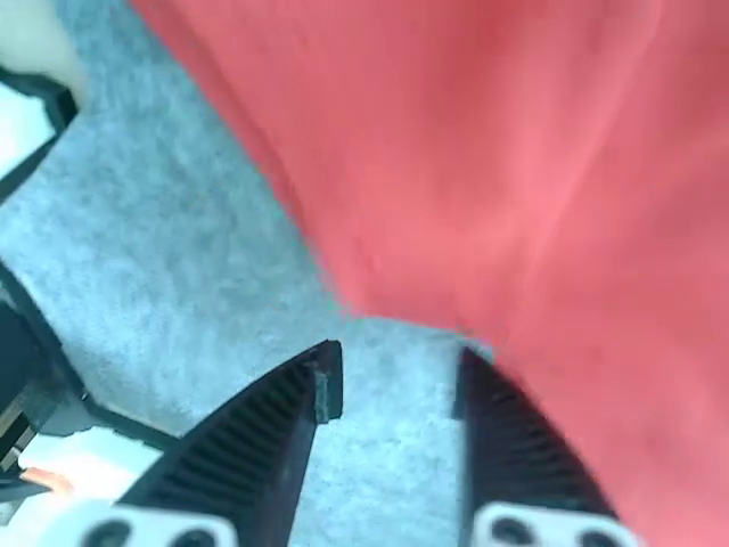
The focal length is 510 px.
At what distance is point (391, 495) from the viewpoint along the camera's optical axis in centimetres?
23.4

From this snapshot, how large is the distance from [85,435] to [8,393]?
0.05m

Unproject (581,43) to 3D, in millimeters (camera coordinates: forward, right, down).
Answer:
(108, 43, -48)

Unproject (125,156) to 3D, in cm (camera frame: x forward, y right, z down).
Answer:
(14.0, -6.8, -3.2)

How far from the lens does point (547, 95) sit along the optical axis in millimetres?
115

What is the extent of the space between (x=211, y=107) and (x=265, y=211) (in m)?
0.03

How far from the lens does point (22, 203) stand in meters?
0.15

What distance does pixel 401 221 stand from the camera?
14.2 cm

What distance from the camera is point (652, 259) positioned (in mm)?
138

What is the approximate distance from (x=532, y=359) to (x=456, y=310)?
0.104ft

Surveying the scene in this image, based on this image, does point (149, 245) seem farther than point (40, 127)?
Yes

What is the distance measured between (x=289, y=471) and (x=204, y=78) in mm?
92

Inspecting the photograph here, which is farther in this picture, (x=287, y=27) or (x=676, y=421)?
(x=676, y=421)

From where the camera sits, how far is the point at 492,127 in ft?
0.40

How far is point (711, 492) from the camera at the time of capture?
0.636ft

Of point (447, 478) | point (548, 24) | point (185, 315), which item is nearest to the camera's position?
point (548, 24)

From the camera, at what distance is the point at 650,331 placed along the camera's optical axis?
0.499 feet

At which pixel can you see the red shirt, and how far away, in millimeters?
(548,171), 127 millimeters
